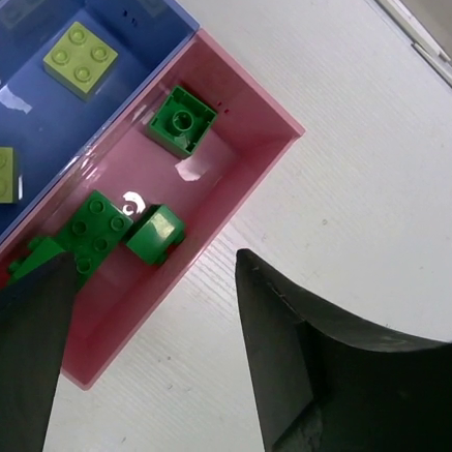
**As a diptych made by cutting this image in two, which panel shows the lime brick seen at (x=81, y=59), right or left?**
Left

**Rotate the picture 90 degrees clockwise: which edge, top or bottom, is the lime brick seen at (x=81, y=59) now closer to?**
Top

